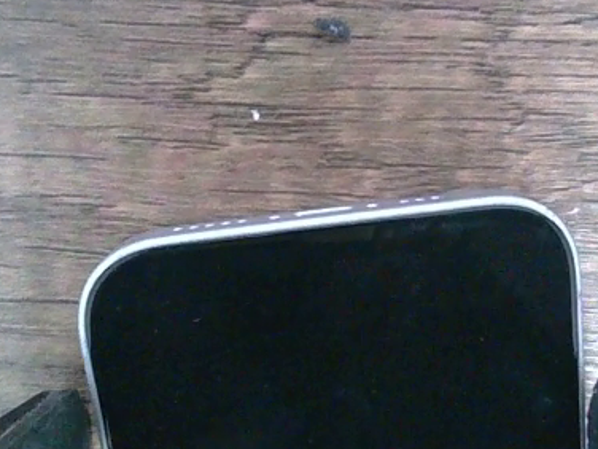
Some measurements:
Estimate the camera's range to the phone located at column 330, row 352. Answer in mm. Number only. 89
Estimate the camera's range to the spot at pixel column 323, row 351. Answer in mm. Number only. 89
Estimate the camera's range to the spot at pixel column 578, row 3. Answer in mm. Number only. 85
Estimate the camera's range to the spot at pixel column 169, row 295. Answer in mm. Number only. 87
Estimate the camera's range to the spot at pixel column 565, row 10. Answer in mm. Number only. 85
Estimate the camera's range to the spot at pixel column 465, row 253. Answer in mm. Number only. 86
